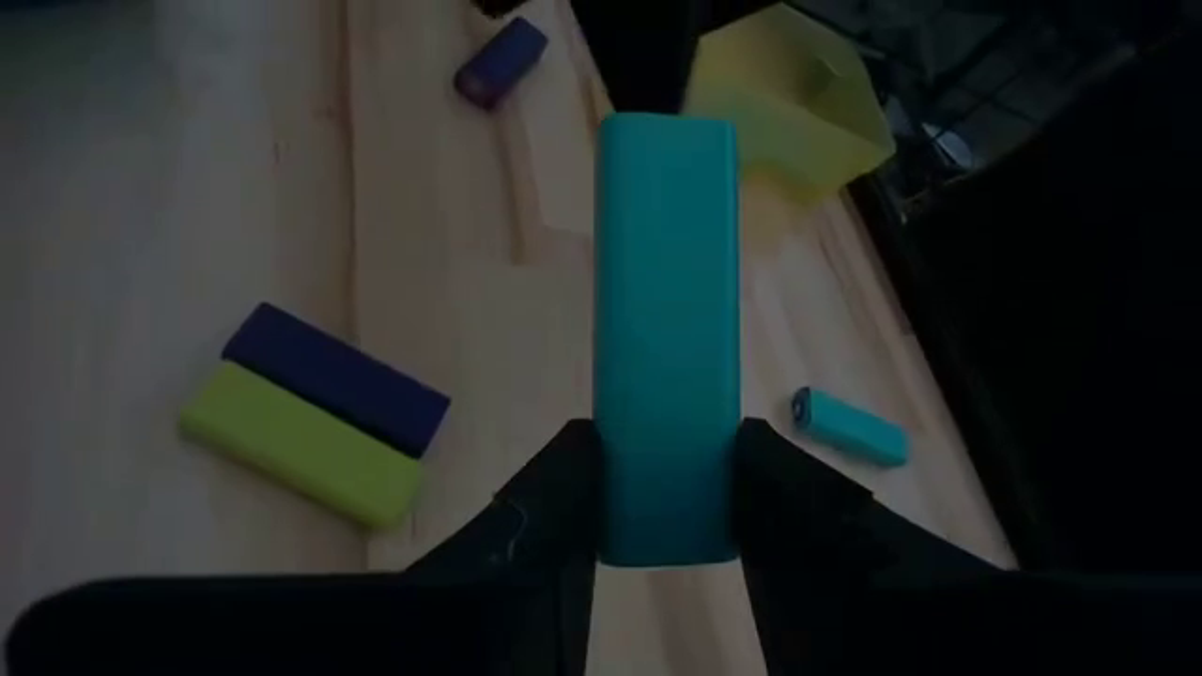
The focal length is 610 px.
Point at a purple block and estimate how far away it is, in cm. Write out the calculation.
Pixel: (339, 378)
Edges: (240, 328), (436, 429)
Size in the image = sqrt((436 - 240)^2 + (429 - 328)^2) = 220 px
Actual size: about 7.4 cm
Depth = focal length * actual size / size in the image = 610 * 7.4 / 220 = 20.5 cm
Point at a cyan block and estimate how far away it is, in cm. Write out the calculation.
Pixel: (662, 322)
Edges: (667, 117), (667, 564)
Size in the image = 564 - 117 = 447 px
Actual size: about 7.3 cm
Depth = focal length * actual size / size in the image = 610 * 7.3 / 447 = 10.0 cm
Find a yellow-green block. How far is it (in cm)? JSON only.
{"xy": [297, 445], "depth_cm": 19.8}
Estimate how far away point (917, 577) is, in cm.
5.6
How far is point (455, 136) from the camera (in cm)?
31.5
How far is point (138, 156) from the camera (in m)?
0.23
